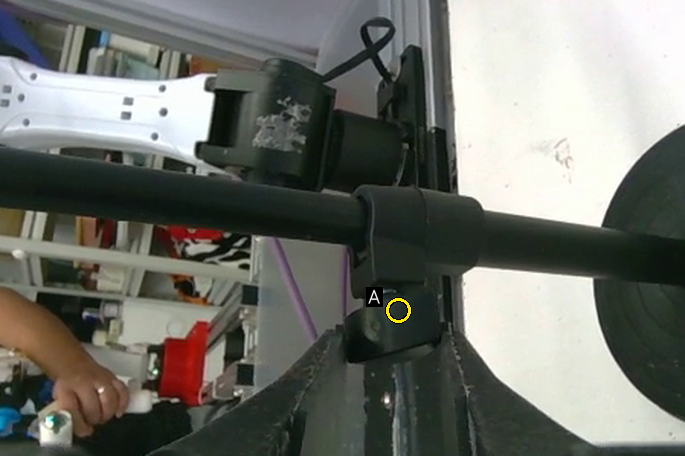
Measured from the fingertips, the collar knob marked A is 11 mm away.
